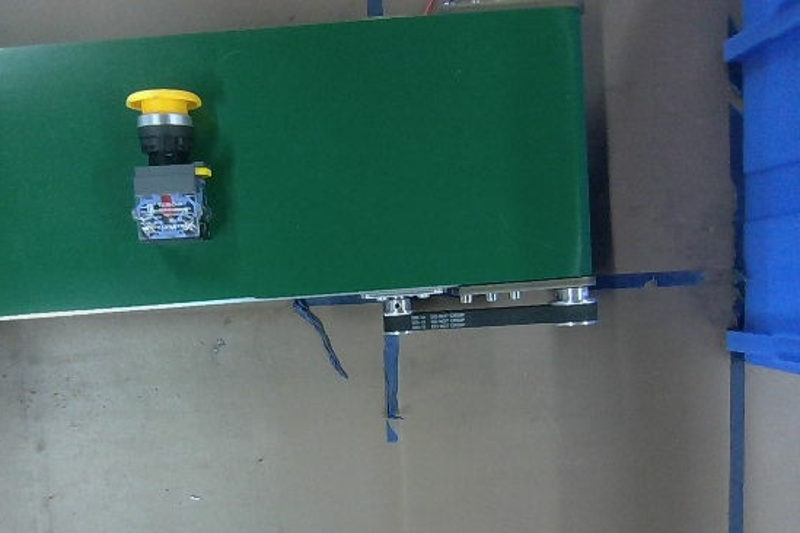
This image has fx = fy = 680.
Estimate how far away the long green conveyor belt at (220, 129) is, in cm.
37.7
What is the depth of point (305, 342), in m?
0.462
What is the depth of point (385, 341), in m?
0.462
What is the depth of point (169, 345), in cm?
46.1
